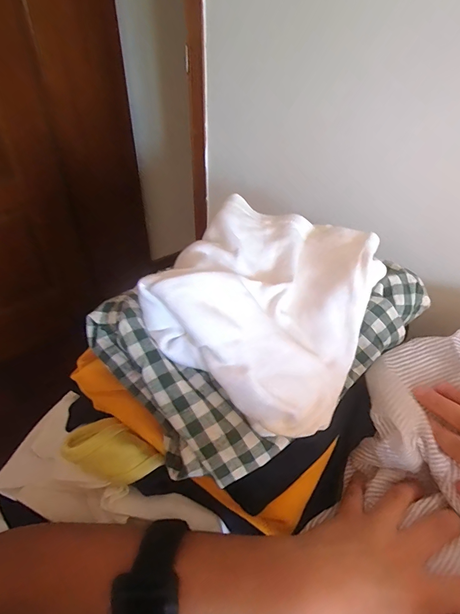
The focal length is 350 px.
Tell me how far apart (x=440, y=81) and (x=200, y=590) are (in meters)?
0.692

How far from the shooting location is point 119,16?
99.8cm

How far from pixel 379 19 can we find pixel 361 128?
14.0 centimetres

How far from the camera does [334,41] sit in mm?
500

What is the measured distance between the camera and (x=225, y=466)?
21.7 cm

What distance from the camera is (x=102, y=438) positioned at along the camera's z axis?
0.232 metres

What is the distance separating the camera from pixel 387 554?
7.97 inches

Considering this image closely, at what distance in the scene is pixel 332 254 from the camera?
275 mm

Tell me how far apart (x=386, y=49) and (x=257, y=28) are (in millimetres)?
197

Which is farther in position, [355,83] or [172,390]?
[355,83]

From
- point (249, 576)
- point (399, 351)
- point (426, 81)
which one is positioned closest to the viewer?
point (249, 576)

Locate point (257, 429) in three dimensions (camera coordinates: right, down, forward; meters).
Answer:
(0.017, 0.079, 0.224)

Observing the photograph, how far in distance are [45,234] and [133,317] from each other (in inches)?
50.11

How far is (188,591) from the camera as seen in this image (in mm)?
188

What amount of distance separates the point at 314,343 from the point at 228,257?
0.088m

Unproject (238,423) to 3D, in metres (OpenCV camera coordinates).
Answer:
(0.006, 0.074, 0.222)

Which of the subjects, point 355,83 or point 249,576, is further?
point 355,83

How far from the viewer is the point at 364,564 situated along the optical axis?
196 millimetres

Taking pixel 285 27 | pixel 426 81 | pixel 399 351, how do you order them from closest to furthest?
1. pixel 399 351
2. pixel 285 27
3. pixel 426 81

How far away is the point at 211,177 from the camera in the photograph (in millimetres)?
560

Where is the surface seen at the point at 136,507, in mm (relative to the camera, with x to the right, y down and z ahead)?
(-65, 139, 241)

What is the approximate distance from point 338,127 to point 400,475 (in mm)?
535

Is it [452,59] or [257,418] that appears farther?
[452,59]
